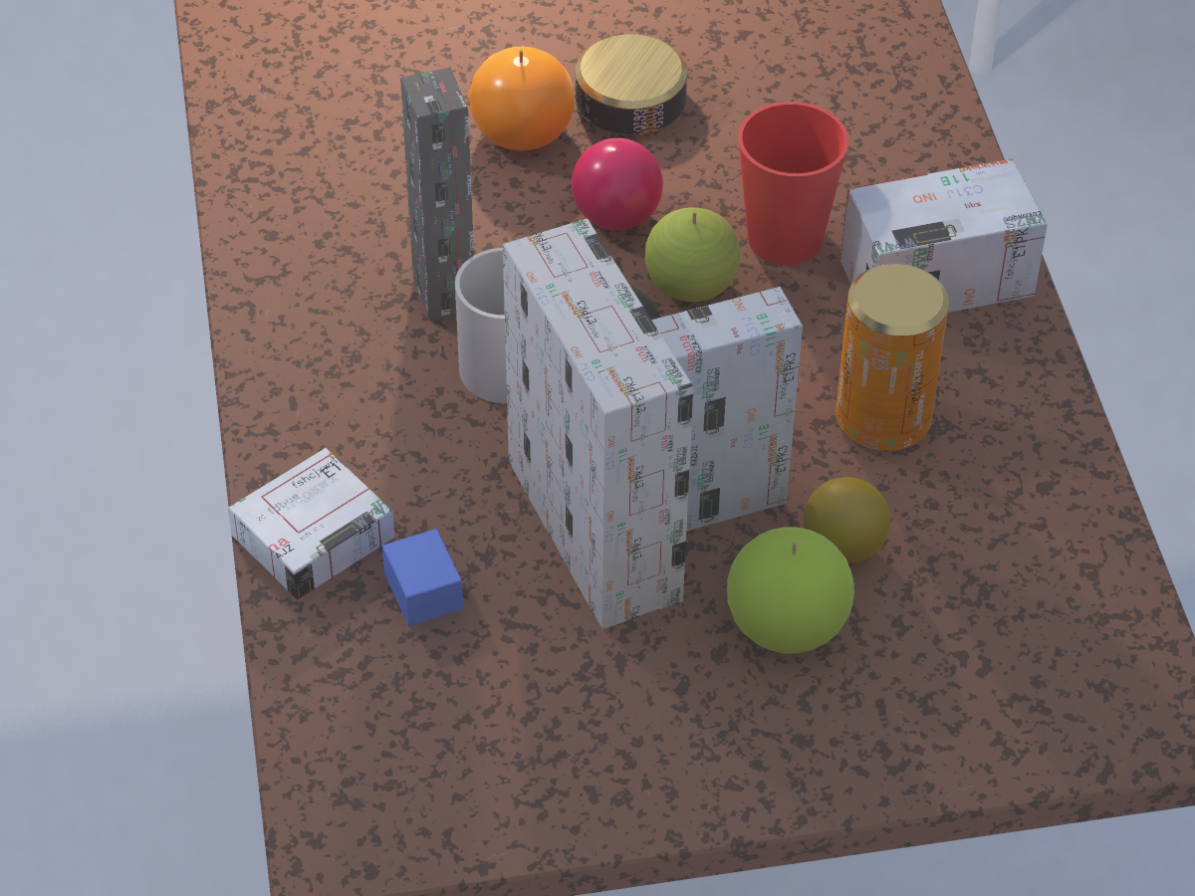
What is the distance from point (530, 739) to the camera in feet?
5.54

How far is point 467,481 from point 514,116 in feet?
1.03

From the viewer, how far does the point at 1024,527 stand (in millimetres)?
1804

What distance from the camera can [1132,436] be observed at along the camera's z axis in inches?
114.91

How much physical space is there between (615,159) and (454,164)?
0.535 feet

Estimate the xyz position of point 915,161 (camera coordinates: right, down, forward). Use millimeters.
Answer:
(239, -215, 2039)

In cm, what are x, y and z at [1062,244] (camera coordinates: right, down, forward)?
(53.4, -23.4, 311.3)

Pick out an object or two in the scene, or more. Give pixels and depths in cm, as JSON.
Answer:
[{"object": "box", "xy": [311, 523], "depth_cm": 176.4}]

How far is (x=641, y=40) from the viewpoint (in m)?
2.08

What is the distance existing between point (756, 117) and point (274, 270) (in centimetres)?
36.4

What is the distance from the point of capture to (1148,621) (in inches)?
68.97

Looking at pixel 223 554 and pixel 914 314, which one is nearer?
pixel 914 314

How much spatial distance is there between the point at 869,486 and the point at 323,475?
36.0 cm

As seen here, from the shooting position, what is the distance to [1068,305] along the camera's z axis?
3049 mm

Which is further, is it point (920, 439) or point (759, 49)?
point (759, 49)

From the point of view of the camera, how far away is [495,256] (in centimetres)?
185.6

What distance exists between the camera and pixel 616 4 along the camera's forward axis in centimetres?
215.8

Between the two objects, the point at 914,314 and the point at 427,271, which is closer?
the point at 914,314
